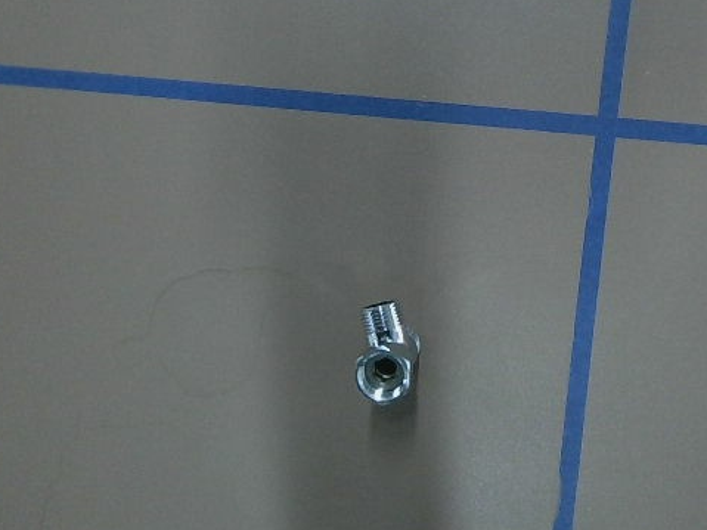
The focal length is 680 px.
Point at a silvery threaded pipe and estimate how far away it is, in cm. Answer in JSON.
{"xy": [387, 366], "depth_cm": 32.3}
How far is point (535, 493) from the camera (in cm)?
35.6
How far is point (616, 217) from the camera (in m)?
0.346
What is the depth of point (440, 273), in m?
0.354
